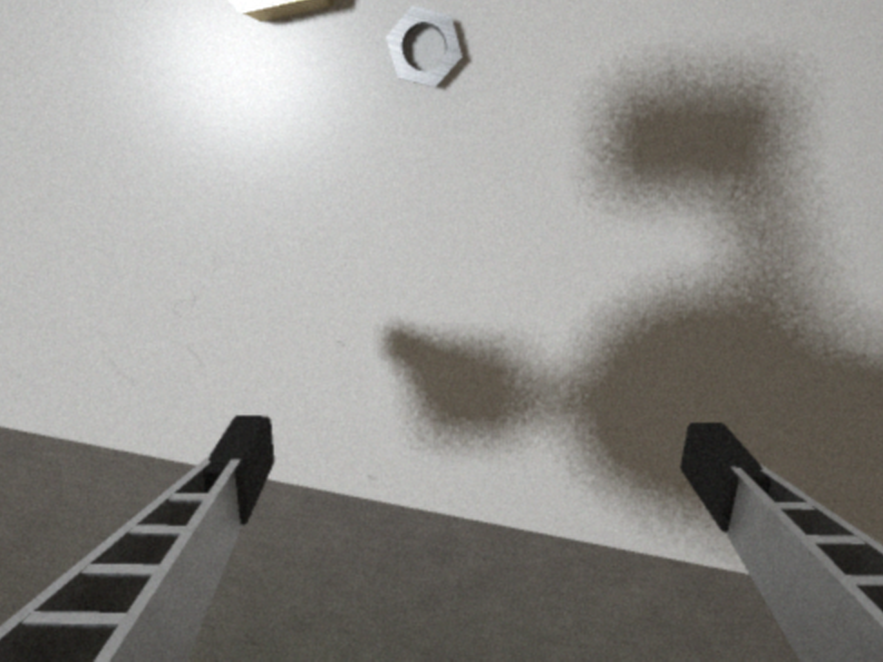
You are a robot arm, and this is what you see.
Question: Across and up/down, how far is the nut at (423,19) from where the TCP is pointing in cm? No need to be exact.
Answer: Along its own axes, the gripper should go toward the nut at (423,19) by 1 centimeter left and 9 centimeters up.

Question: Across and up/down, how far is point (619,162) from where the TCP is pointing in cm? No need to be exact.
Answer: Along its own axes, the gripper should go toward point (619,162) by 5 centimeters right and 5 centimeters up.

Question: Across and up/down, how far is point (818,4) from where the TCP is pointing in cm? No need to be exact.
Answer: Along its own axes, the gripper should go toward point (818,4) by 10 centimeters right and 10 centimeters up.

Question: Give the along-axis distance from the fingertip plane to the nut at (423,19). Answer in cm. No need to be exact.
Answer: The along-axis distance from the fingertips to the nut at (423,19) works out to 7 centimeters.

Question: I want to know how far point (619,162) is from the camera. Answer in cm. No need to be exact.
Answer: Point (619,162) is at a depth of 19 centimeters.

